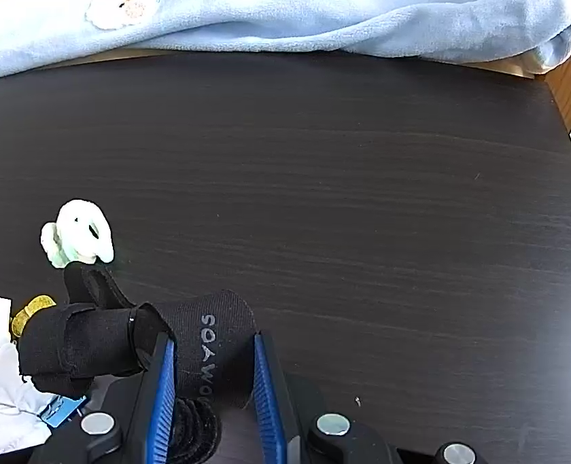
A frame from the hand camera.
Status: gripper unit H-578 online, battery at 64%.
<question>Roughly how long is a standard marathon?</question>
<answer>About 42.2 kilometres</answer>
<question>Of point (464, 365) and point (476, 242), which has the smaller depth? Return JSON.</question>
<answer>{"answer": "point (464, 365)"}</answer>
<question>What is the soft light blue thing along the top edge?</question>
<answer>A fluffy blanket or towel</answer>
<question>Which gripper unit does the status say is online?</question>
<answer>The unit that is online is H-578.</answer>
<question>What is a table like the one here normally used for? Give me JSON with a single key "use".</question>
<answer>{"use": "holding things at a handy height for working, eating or display"}</answer>
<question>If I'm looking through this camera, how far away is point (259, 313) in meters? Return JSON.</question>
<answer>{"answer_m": 0.209}</answer>
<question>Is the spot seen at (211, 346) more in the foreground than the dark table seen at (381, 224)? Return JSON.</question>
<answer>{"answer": true}</answer>
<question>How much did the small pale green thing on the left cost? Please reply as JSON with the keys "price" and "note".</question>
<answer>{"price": null, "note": "The photo doesn't show what it cost, so I can't tell."}</answer>
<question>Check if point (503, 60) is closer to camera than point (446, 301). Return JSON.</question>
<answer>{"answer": false}</answer>
